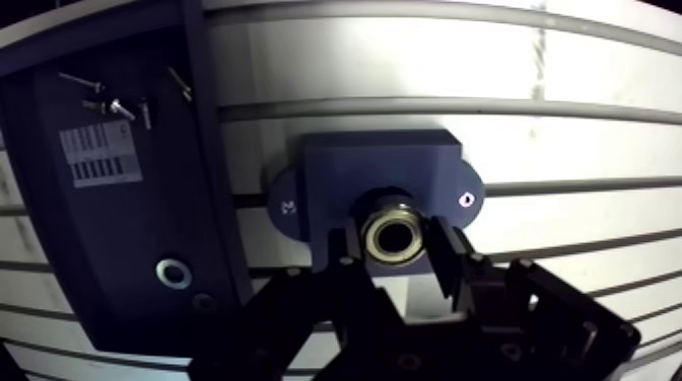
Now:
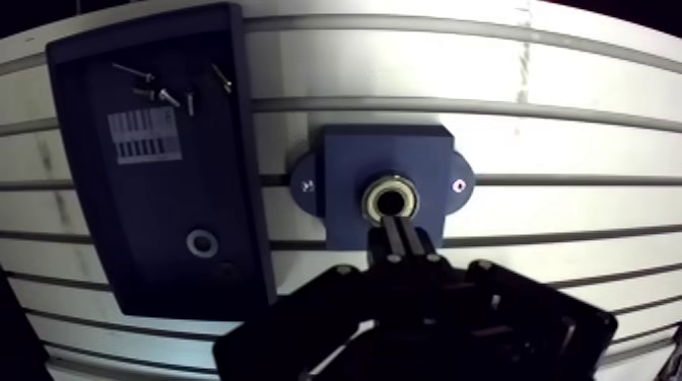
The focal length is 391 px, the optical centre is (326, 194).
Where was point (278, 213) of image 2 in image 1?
[256, 237]
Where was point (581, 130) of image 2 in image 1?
[601, 128]
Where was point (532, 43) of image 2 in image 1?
[546, 29]
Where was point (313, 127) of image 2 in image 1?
[291, 137]
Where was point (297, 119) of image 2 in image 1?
[273, 128]
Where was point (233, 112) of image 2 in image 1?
[197, 124]
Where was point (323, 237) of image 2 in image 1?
[309, 263]
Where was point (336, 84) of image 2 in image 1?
[317, 85]
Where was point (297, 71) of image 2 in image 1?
[270, 71]
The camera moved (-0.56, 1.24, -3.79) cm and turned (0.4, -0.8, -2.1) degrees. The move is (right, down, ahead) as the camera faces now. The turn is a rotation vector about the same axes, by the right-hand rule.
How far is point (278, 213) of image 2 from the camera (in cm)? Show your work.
Same point in image 1: (256, 237)
Lens distortion: small
With the camera's turn undone = (256, 237) rotated by (-0.4, 0.8, 2.1) degrees = (260, 237)
Disparity in y = 237 - 213 = 24 px
Pixels from centre = 237 - 194 = 43 px
Depth = (focal length × move down - pixels from centre × move ahead) / disparity = (391 × 1.24 - 43 × (-3.79)) / 24 = (484.84 - (-162.97)) / 24 = 647.81 / 24 = 27.0 cm
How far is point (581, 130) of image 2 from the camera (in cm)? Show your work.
Same point in image 1: (601, 128)
Lens distortion: too large to triangulate
Depth ≈ 23.0 cm
